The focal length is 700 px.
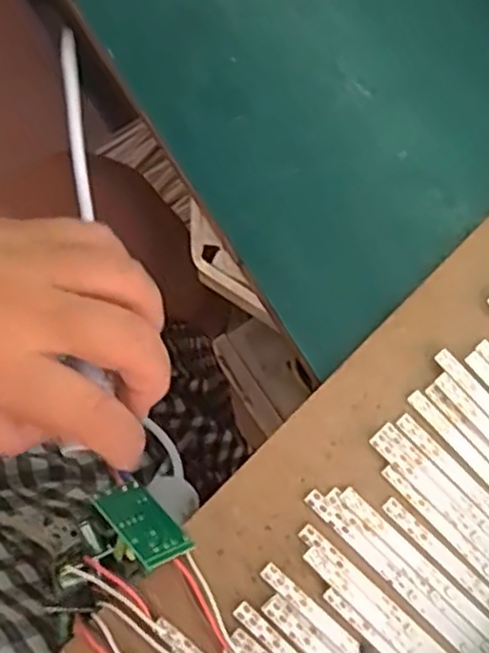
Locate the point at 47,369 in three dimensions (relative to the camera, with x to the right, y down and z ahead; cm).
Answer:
(-6.5, 1.6, 24.8)

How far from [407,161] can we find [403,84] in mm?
36

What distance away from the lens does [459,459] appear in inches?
9.76

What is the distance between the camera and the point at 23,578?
0.312 m

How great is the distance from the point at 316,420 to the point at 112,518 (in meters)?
0.081

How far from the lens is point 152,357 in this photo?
26.3 centimetres

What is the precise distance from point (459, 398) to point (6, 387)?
6.21 inches

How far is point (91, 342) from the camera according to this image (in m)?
0.253

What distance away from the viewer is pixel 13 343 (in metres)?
0.247

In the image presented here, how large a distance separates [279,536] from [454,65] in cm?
20.6

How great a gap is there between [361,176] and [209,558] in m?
0.160

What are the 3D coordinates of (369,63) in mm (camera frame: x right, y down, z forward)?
(54, -109, 301)

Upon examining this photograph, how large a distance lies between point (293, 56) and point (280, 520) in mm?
190

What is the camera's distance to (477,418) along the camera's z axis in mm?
249

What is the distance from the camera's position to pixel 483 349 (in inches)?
10.12

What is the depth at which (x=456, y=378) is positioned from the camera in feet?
0.829

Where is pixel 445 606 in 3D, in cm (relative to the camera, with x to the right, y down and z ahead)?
(7.2, 10.0, 23.5)

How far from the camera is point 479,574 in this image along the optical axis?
237 mm
